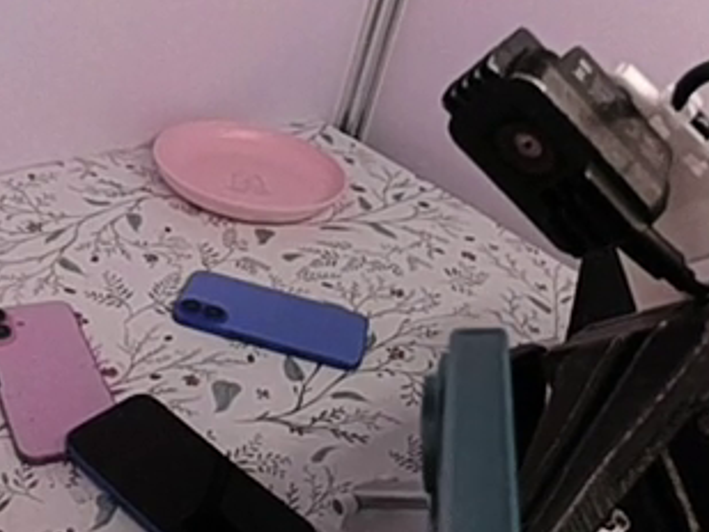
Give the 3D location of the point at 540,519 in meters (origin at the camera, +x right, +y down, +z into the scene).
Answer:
(0.037, 0.051, 0.148)

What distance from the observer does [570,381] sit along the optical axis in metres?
0.178

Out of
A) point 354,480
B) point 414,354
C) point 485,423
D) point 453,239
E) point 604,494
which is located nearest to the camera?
point 485,423

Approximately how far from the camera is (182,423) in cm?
46.2

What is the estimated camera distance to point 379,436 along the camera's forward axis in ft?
1.686

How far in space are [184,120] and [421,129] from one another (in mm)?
300

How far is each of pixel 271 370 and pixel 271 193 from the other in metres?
0.272

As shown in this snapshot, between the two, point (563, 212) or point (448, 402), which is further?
point (563, 212)

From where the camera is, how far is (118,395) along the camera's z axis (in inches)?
19.15

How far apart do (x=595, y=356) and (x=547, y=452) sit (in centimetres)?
3.0

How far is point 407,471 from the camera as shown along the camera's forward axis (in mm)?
493

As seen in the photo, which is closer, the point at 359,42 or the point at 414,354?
the point at 414,354

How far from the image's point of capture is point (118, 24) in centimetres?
70.8

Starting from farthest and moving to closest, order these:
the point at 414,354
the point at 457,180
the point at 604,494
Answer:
the point at 457,180 → the point at 414,354 → the point at 604,494

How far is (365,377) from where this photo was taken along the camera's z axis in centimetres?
56.9

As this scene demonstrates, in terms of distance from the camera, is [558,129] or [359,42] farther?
[359,42]

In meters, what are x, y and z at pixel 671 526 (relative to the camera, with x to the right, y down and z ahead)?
(0.071, 0.060, 0.162)

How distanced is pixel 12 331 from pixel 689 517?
459 millimetres

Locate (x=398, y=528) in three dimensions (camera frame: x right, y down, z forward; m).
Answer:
(0.023, 0.150, 0.431)

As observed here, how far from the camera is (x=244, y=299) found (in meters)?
0.604

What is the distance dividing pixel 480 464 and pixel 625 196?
0.111 m

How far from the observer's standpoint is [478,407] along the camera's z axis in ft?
0.289

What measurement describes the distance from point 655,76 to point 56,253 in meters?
0.597
